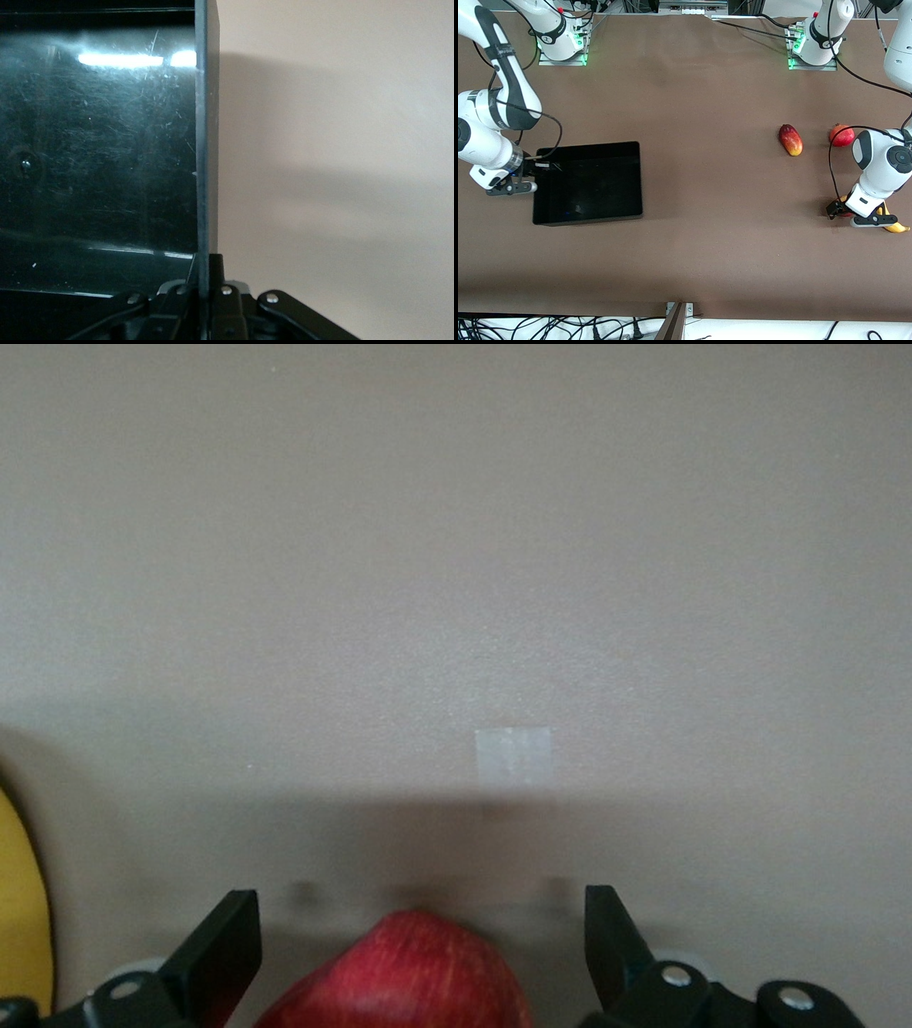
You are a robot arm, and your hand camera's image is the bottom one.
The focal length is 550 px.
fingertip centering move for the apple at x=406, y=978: 2 millimeters left, then 3 millimeters down
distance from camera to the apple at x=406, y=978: 131 millimeters
